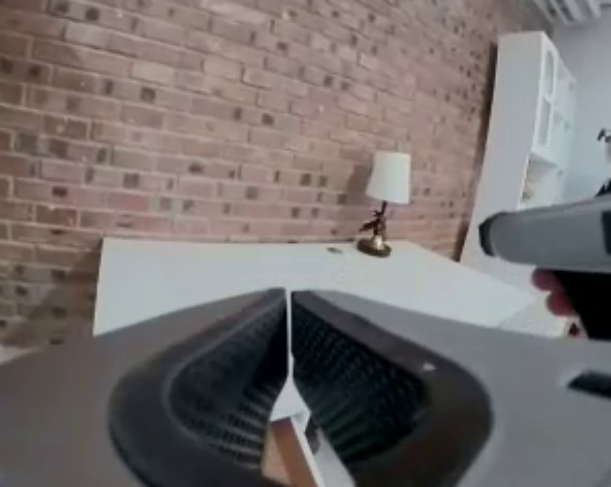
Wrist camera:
1. Give the depth of the surface at column 116, row 5 relative to the camera.
53 cm.
2. Can you see whether the surface at column 79, row 93 or the surface at column 574, row 170 is farther from the camera?
The surface at column 574, row 170.
3. How far from the camera would you say the surface at column 44, row 217 is?
66 cm.
4. Which one is deeper in the image, the surface at column 574, row 145 or the surface at column 451, row 166?
The surface at column 574, row 145.
